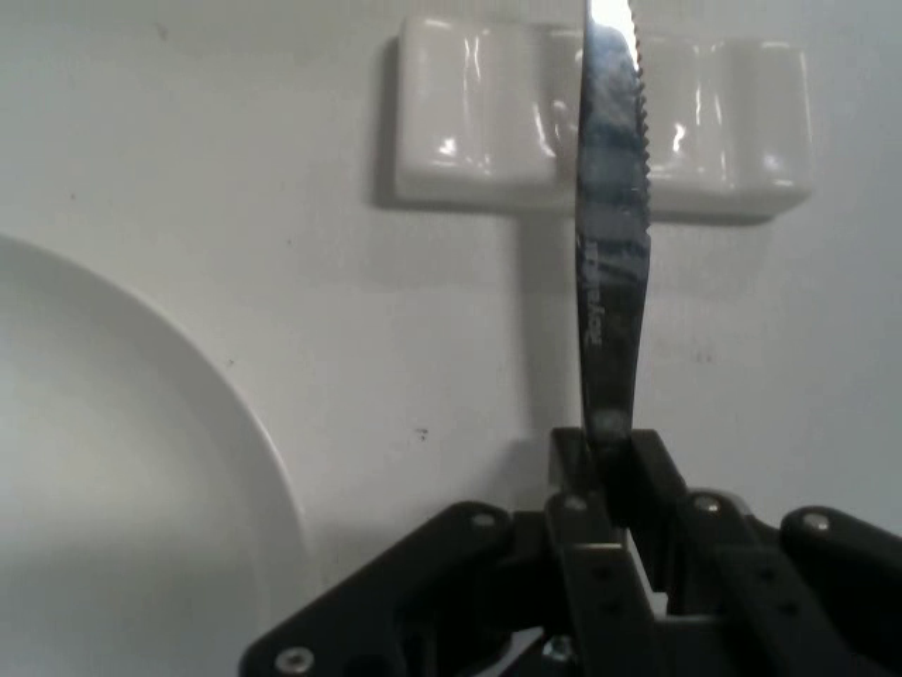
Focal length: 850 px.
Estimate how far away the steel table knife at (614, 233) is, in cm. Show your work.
Real size: about 1.5 cm
Edges: (575, 233), (647, 233)
Size in the image = 647 - 575 = 72 px
Distance from the camera = focal length * real size / size in the image = 850 * 1.5 / 72 = 17.7 cm
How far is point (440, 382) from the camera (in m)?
0.207
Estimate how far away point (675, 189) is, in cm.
20.3
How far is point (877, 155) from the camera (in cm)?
22.5
